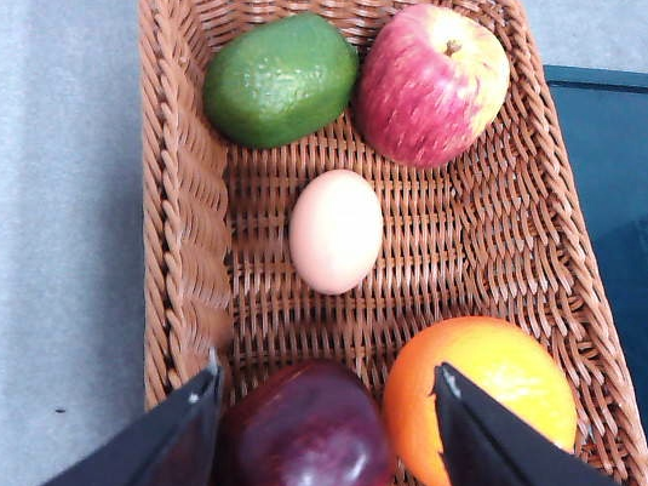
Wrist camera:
> I want to know how far point 299,26 is from point 216,131. Use centimeters. Reply in plain English.
Around 6.4 cm.
> Of point 522,453 and point 154,44, which has the smaller depth? Reply in plain English.
That would be point 522,453.
> Identify whichever of point 164,53 and point 216,131 lies farther from the camera. Reply in plain English.
That would be point 216,131.
> Along the viewing direction, how far away is point 154,17 in centimeters? Reply in plain English.
Maybe 23.8 cm.
